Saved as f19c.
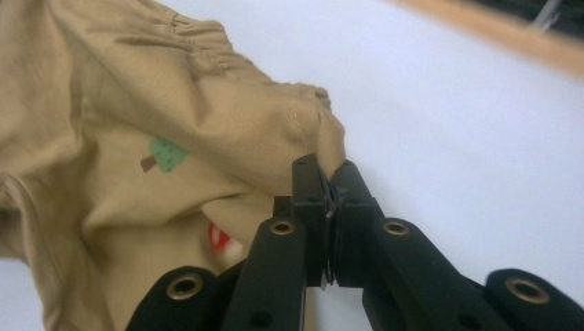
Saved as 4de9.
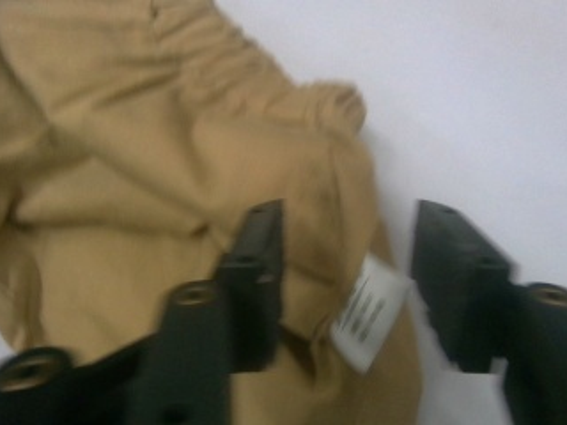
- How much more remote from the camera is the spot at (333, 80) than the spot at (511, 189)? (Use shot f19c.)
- The spot at (333, 80) is more remote from the camera than the spot at (511, 189) by 0.074 metres.
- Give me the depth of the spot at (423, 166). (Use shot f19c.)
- The spot at (423, 166) lies at roughly 0.225 metres from the camera.
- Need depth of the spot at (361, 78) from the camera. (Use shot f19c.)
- The range from the camera to the spot at (361, 78) is 0.287 metres.
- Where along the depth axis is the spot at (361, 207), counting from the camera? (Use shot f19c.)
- As far as I can tell, the spot at (361, 207) is 0.078 metres from the camera.
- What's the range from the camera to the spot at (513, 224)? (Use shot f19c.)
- The distance from the camera to the spot at (513, 224) is 0.196 metres.
